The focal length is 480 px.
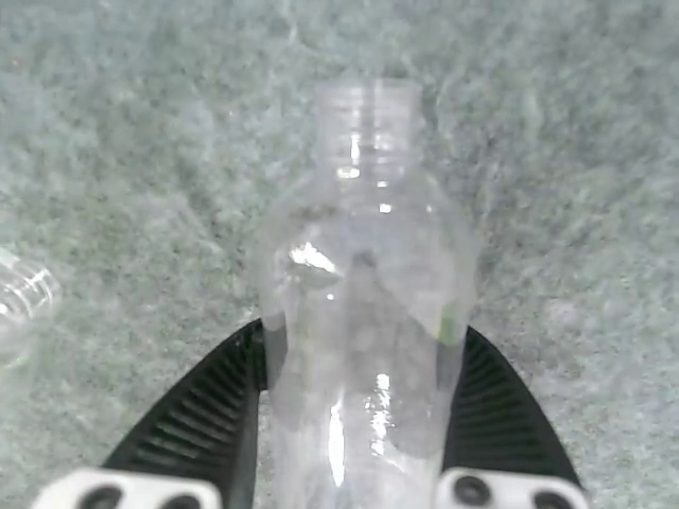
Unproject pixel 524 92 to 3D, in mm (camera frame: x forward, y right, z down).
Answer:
(108, 42, -35)

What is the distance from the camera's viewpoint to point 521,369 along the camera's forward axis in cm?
14.0

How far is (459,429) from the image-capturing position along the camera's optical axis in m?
0.091

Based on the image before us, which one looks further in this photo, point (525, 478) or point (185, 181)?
point (185, 181)

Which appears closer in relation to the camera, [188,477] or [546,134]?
[188,477]

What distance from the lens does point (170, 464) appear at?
0.082 meters

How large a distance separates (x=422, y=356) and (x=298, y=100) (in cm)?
6.9

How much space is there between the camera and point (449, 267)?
11.7cm

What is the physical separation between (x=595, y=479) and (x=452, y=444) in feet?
0.337

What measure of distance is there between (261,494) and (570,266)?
0.114 m

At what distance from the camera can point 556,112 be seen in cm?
10.9

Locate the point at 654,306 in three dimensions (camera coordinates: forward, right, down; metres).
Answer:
(0.130, 0.086, 0.015)

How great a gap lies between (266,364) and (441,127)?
2.84 inches

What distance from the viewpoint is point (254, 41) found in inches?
4.13

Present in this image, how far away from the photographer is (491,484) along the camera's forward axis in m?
0.077

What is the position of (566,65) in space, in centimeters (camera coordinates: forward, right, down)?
(10.5, 5.0, -4.1)

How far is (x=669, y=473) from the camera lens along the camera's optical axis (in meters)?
0.156

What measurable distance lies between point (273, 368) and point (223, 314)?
0.076ft

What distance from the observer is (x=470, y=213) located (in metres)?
0.119

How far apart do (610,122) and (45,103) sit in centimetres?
13.0

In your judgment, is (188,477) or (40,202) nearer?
(188,477)
